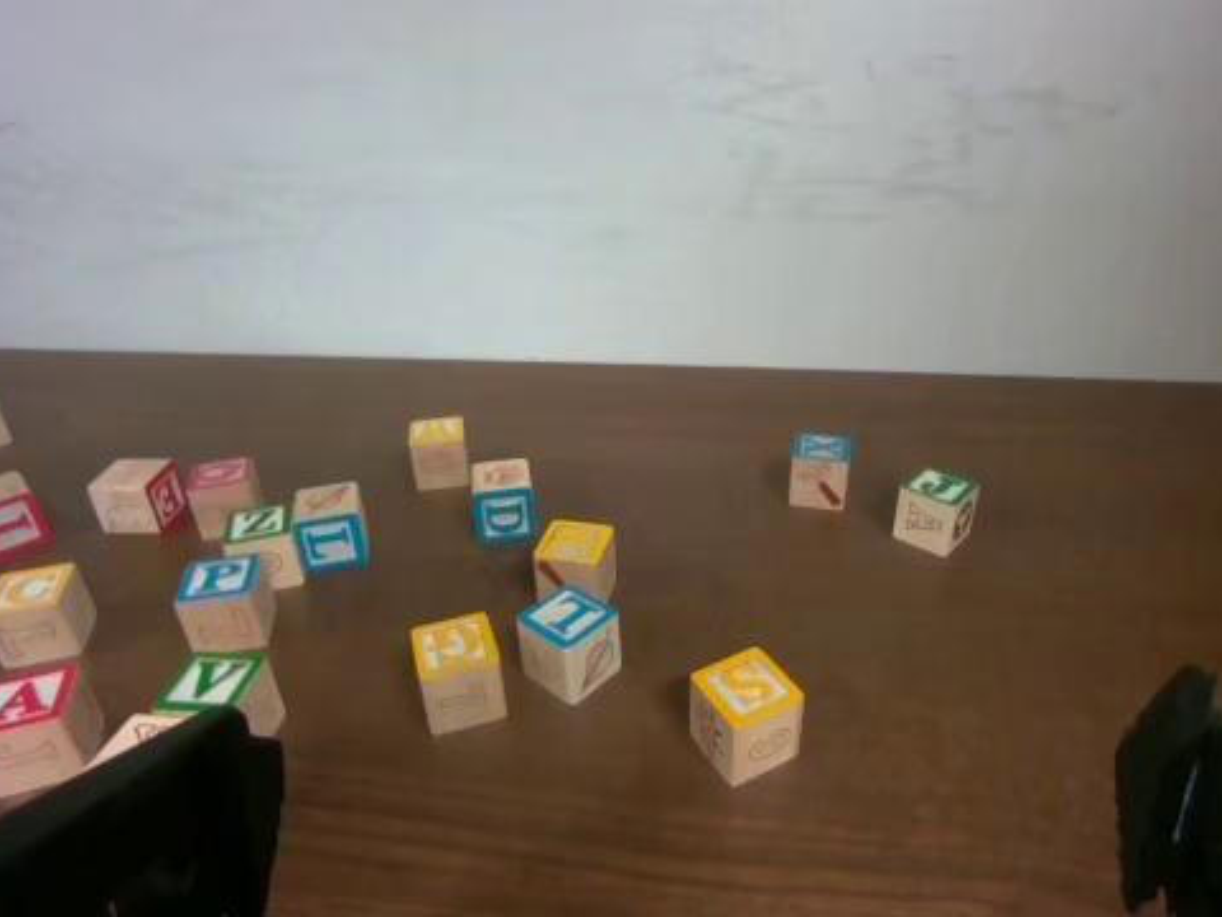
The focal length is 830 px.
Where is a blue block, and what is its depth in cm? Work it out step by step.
Location: (505, 508)
Edge pixels: (474, 519), (535, 512)
Apparent size = sqrt((535 - 474)^2 + (519 - 512)^2) = 61 px
True size: about 3.2 cm
Depth = focal length * true size / apparent size = 830 * 3.2 / 61 = 43.5 cm
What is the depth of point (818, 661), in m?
0.36
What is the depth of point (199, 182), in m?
0.60
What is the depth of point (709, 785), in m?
0.30
